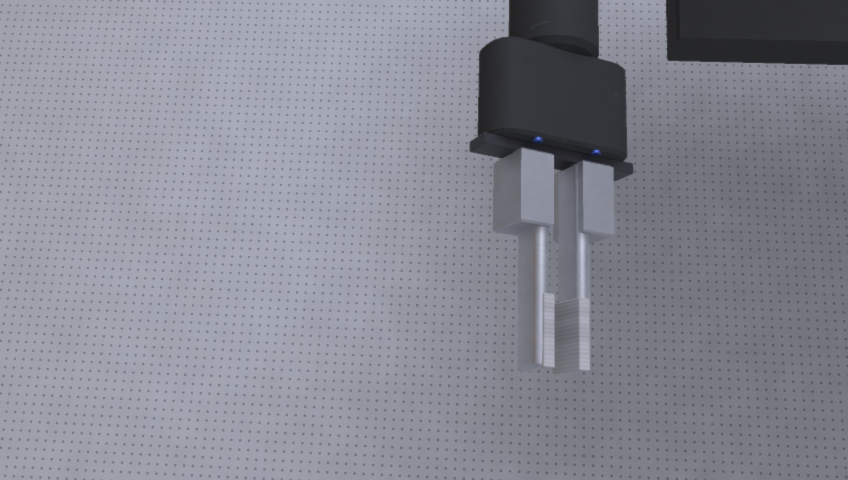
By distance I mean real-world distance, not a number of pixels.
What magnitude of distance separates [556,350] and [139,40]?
0.994m

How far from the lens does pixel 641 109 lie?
3.974 feet

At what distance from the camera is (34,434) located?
3.718ft

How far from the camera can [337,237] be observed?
46.57 inches

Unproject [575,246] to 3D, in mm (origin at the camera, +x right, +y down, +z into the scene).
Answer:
(73, 3, 446)

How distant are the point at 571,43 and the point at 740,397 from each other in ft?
2.559

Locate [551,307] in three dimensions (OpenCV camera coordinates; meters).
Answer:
(0.059, 0.031, 0.427)

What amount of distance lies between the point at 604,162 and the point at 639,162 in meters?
0.755

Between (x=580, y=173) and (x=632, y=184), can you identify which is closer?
(x=580, y=173)

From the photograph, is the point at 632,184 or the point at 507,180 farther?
the point at 632,184

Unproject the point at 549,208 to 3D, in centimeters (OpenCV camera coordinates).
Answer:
(5.9, -1.5, 43.7)

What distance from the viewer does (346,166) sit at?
120.7cm

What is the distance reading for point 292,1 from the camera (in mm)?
1273

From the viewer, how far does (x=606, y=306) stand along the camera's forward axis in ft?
3.759

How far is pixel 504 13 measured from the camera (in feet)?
4.119

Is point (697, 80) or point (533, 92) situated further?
point (697, 80)

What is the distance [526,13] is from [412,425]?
0.741 meters

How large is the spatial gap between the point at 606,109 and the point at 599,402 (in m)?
0.715

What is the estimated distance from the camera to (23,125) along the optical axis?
4.071 feet

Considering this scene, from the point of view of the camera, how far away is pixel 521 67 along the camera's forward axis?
44.4cm

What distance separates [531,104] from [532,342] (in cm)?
11.3
